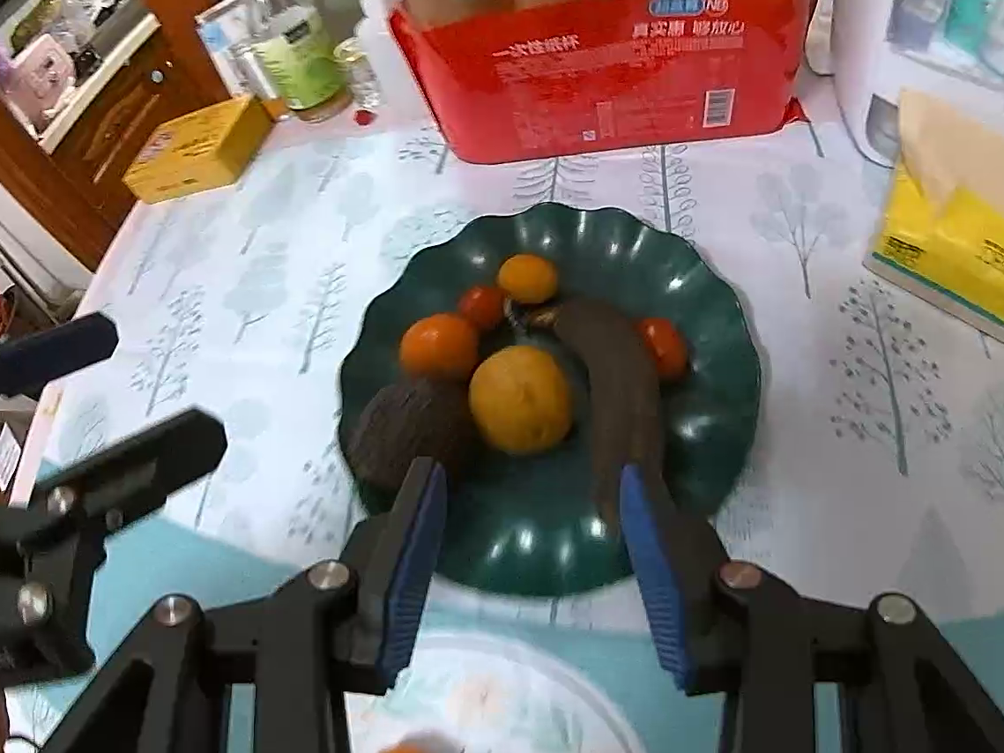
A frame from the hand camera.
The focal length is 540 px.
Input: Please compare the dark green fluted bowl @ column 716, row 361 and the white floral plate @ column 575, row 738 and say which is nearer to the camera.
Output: It's the white floral plate.
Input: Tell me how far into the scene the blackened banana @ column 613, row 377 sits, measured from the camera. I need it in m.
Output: Around 0.254 meters.
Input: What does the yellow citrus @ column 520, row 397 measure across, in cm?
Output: About 5.2 centimeters across.
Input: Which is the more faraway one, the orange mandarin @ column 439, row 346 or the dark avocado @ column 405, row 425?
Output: The orange mandarin lies farther out.
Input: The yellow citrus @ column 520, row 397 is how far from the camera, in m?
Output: About 0.257 meters from the camera.
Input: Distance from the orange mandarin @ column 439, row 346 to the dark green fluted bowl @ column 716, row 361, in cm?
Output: Close to 15.5 centimeters.
